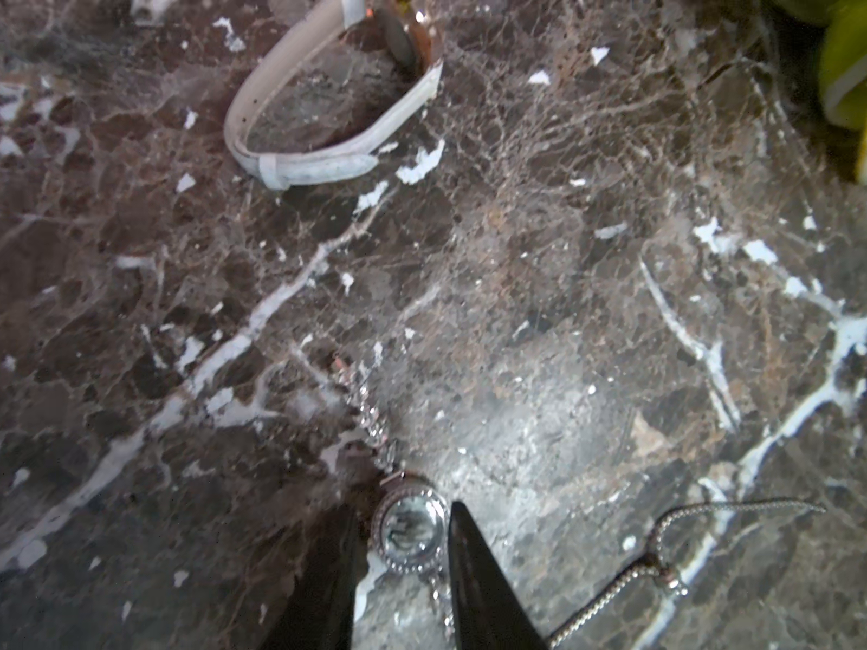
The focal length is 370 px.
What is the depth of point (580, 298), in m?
0.136
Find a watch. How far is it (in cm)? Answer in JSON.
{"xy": [287, 59], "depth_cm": 11.5}
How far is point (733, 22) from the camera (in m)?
0.155
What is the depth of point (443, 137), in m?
0.133
